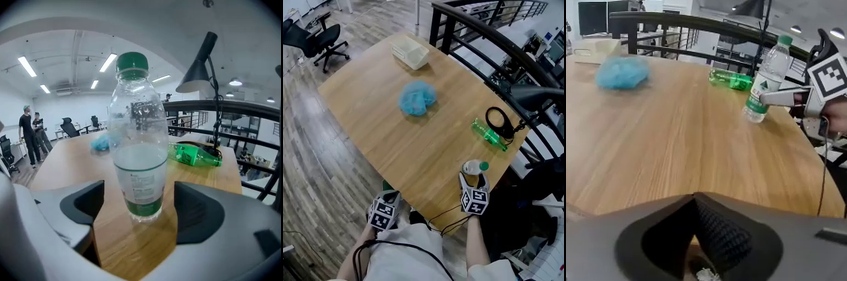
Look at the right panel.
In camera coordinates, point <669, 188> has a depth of one hundred eighty-seven millimetres.
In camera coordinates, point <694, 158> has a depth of two hundred thirty-seven millimetres.
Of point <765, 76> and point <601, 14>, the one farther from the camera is point <601, 14>.
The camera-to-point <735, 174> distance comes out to two hundred thirty-four millimetres.
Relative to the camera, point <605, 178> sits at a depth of one hundred sixty-five millimetres.
